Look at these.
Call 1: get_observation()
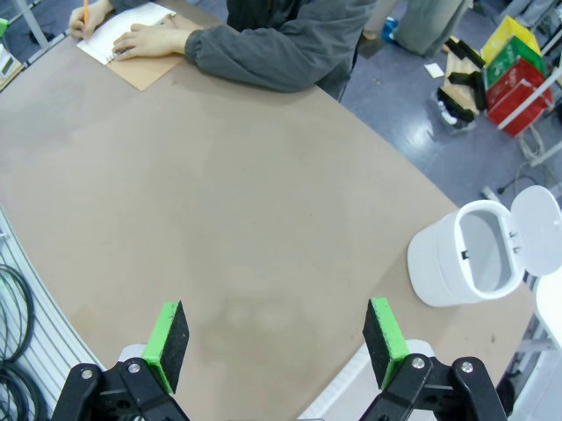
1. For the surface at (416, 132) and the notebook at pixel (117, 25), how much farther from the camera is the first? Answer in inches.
42.4 inches
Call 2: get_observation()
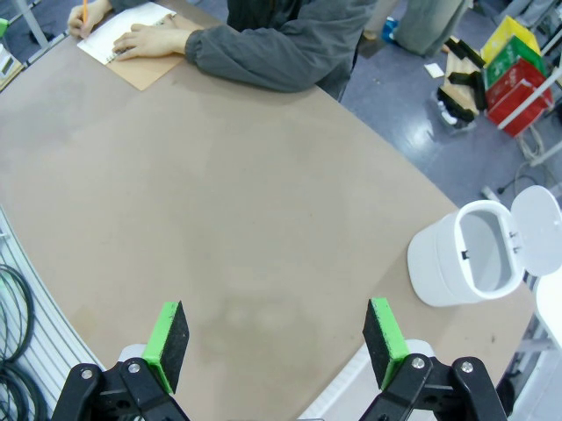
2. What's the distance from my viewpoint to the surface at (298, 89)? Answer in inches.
21.3 inches
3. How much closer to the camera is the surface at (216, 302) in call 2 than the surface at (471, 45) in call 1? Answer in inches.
64.0 inches
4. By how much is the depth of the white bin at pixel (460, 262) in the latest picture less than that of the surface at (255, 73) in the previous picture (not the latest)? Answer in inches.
6.2 inches
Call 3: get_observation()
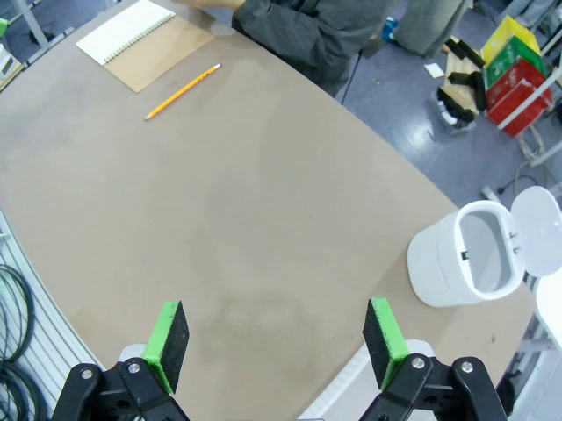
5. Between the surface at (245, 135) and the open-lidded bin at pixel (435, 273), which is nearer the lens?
the open-lidded bin at pixel (435, 273)
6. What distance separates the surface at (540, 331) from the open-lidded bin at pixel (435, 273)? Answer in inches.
63.2 inches
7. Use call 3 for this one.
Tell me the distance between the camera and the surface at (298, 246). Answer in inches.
18.6 inches
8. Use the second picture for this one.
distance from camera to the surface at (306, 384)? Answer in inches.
16.2 inches
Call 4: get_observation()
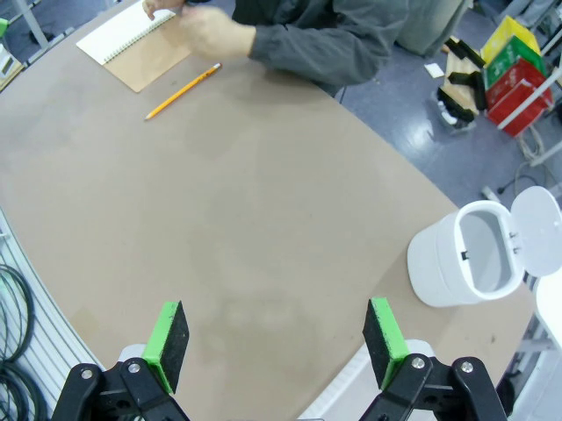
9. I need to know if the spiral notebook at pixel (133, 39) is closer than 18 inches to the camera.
no
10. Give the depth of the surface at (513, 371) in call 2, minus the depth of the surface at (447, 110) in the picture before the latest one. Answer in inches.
-14.0 inches
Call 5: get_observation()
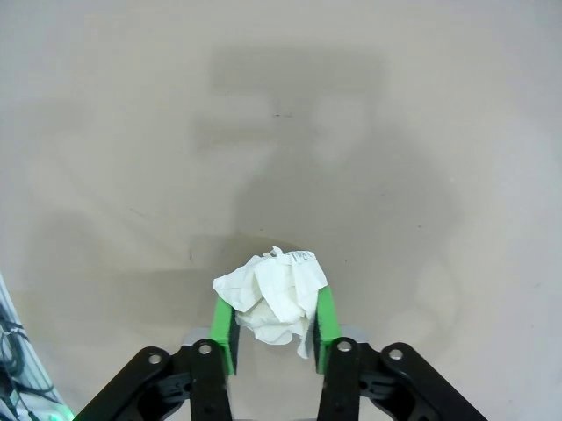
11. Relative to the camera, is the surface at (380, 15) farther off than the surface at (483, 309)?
no
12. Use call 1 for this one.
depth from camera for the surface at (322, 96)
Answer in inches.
22.1 inches
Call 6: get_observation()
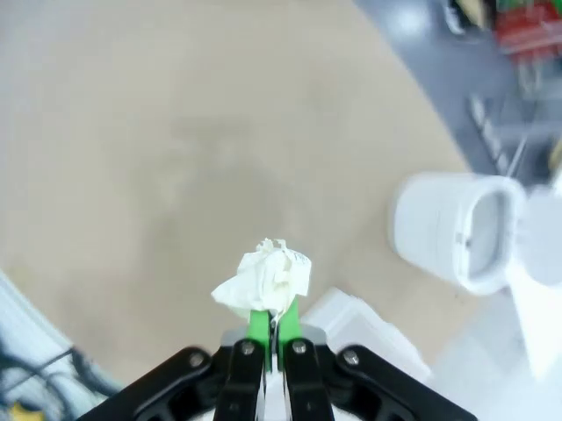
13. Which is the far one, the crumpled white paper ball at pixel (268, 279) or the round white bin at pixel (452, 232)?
the round white bin
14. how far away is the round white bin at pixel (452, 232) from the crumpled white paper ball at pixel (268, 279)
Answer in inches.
10.2 inches
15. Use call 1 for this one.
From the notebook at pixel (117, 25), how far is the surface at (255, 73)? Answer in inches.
16.0 inches
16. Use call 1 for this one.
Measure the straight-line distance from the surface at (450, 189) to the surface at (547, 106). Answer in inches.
37.3 inches
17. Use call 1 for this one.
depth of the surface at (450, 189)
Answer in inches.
61.8 inches
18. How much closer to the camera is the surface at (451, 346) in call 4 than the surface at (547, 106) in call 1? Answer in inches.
38.0 inches
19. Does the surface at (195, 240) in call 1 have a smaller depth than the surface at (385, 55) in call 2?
yes
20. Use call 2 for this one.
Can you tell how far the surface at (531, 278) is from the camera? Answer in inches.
57.4 inches
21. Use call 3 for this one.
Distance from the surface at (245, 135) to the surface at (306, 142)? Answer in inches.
4.0 inches
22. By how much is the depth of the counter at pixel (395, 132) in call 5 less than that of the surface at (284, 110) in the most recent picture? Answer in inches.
9.0 inches
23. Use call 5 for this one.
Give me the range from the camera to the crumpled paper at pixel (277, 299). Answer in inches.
4.7 inches
